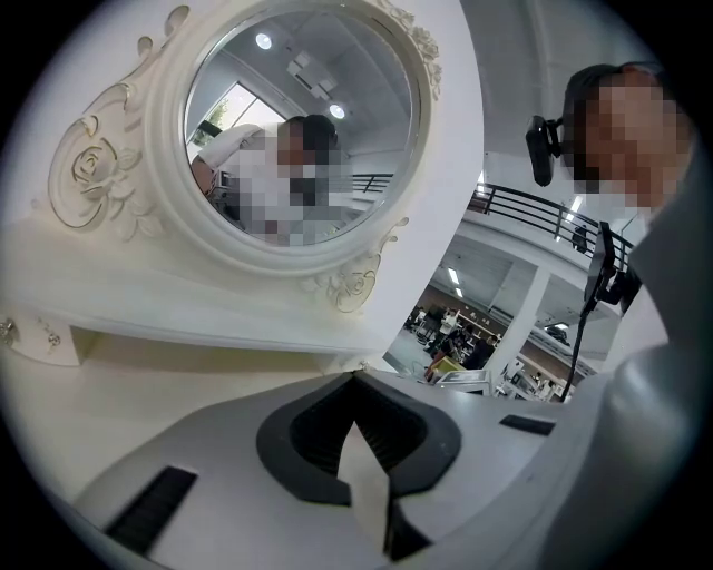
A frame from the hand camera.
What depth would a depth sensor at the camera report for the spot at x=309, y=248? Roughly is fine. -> 30 centimeters
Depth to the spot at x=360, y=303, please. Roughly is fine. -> 47 centimeters
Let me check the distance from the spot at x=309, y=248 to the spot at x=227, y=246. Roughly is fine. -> 14 centimeters
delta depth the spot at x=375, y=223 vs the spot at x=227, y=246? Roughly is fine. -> 17 centimeters
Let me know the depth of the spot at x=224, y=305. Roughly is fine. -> 21 centimeters
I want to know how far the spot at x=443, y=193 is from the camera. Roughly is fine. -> 55 centimeters
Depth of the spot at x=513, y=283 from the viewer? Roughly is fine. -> 269 centimeters
